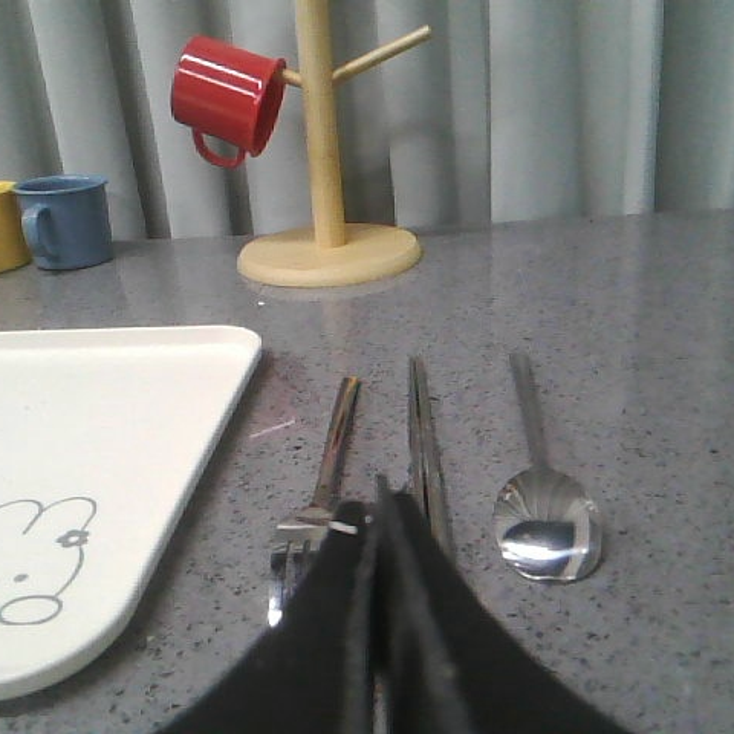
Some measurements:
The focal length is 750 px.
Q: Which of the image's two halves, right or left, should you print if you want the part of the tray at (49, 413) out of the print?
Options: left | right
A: right
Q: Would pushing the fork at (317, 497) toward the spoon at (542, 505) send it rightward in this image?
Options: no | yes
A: yes
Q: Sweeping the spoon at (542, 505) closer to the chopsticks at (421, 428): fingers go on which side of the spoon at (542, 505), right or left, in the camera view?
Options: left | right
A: right
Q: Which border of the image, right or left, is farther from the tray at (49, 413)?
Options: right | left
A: right
